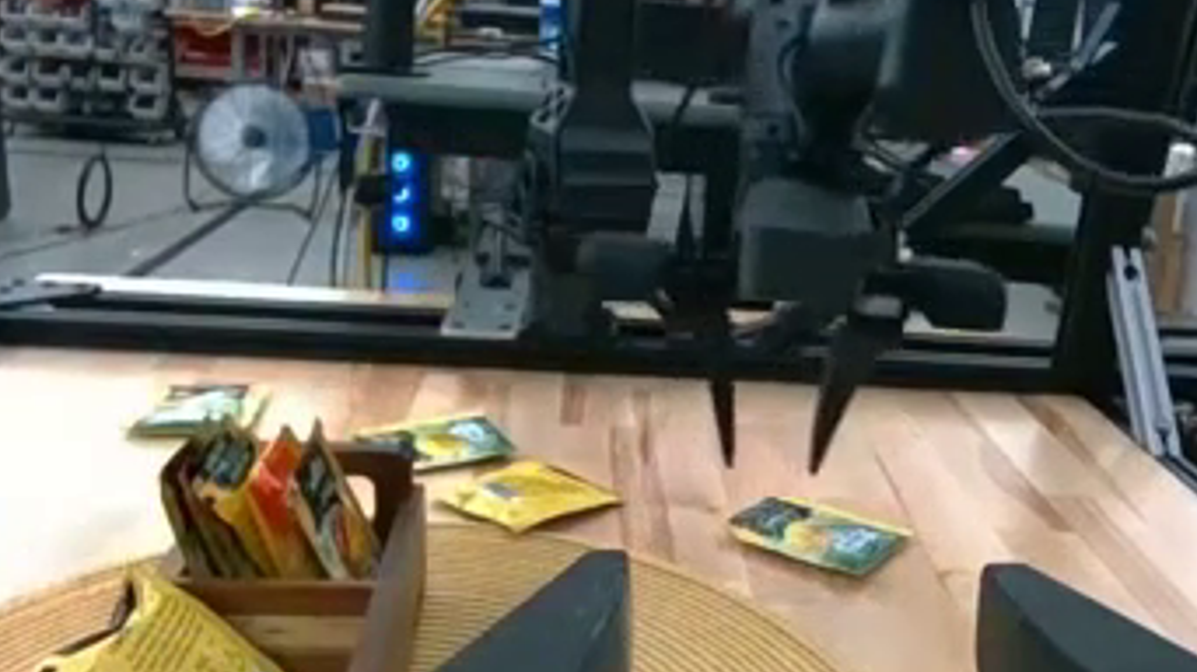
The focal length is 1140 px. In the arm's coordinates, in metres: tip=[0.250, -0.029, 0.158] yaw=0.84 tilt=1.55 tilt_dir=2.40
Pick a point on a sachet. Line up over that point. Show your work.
Sachet: pixel (820, 537)
Going straight down, the gripper lands: below the image
Error right in the image ≈ 0.056 m
Error up in the image ≈ 0.381 m
Image right, in the arm's axes = (cos(yaw), sin(yaw)) = (cos(0.84), sin(0.84)) = (0.667, 0.745)
Image up, in the arm's axes = (-sin(yaw), cos(yaw)) = (-0.745, 0.667)
Move = error right · image right + error up · image up = 0.056 · (0.667, 0.745) + 0.381 · (-0.745, 0.667) = (-0.246, 0.296) m
Target = tip + move = (0.250, -0.029) + (-0.246, 0.296) = (0.004, 0.267) m
Length of the move = √((-0.246)² + 0.296²) = 0.385 m
Lined up to begin with (within 0.02 m)? 0.385 ≥ 0.02, so no
